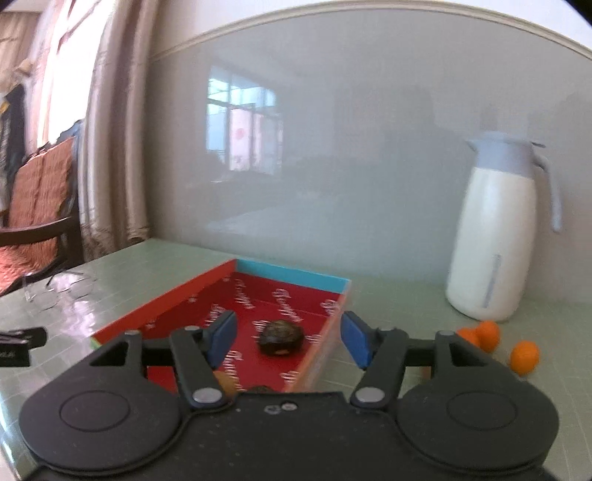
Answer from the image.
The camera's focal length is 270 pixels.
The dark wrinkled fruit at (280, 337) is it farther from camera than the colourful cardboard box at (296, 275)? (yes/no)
no
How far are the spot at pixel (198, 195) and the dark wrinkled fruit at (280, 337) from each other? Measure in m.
Roughly 0.485 metres in a straight line.
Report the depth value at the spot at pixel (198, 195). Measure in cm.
Looks like 64.3 centimetres.
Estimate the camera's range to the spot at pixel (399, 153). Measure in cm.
About 43.8 centimetres from the camera.
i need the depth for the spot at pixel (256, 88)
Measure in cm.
I'd say 51.3 centimetres.
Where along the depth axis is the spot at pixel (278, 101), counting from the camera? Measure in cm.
Approximately 50.3 centimetres.
